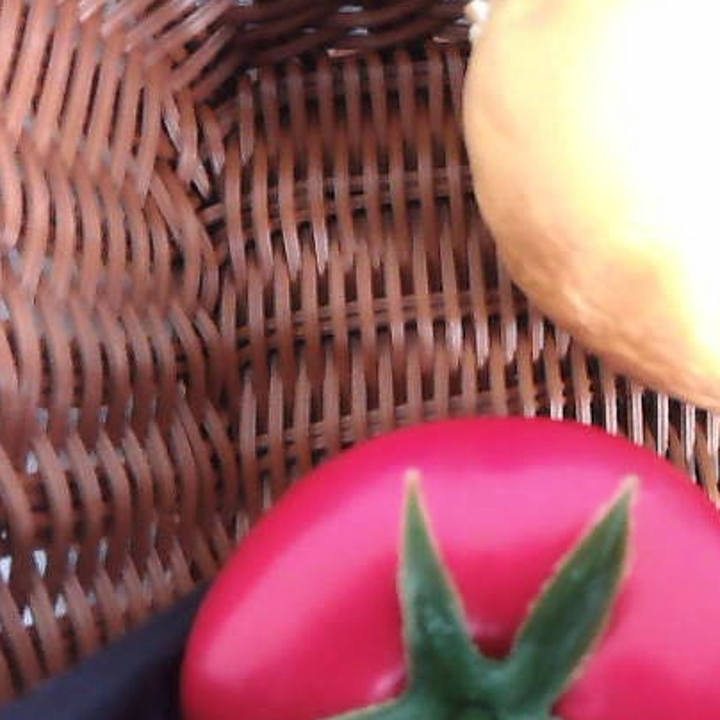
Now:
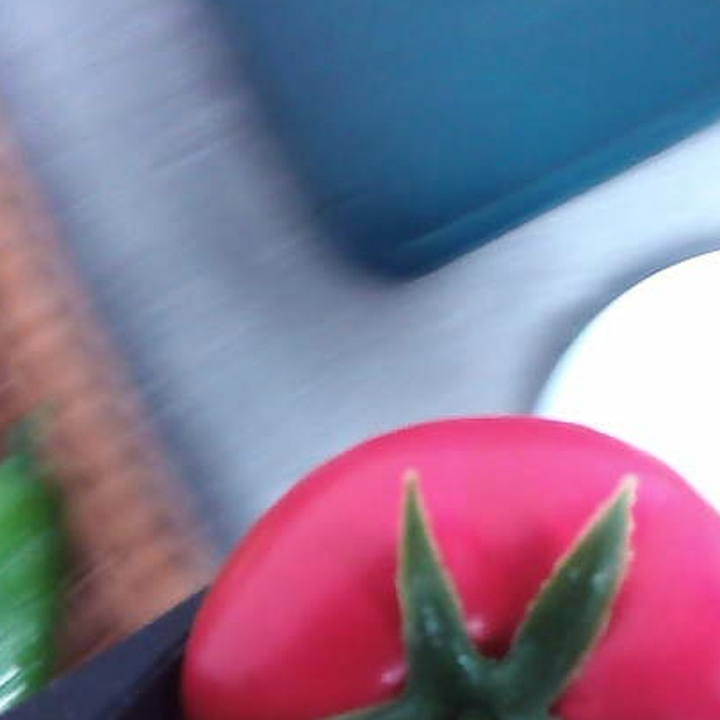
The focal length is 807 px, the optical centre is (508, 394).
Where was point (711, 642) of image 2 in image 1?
moved
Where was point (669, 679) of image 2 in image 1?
moved
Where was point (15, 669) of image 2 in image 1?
out of view
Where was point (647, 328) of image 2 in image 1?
out of view
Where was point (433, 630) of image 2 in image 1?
moved
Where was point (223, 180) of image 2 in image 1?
out of view
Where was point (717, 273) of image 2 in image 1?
out of view
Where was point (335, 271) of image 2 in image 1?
out of view
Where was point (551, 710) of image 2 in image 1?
moved
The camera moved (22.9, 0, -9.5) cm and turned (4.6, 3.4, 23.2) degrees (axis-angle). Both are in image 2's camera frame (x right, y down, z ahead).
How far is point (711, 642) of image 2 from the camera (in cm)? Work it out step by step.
In image 1: it moved, so can't triangulate
Depth ~ 8.0 cm
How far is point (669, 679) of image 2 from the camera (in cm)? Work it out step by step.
In image 1: it moved, so can't triangulate
Depth ~ 7.8 cm
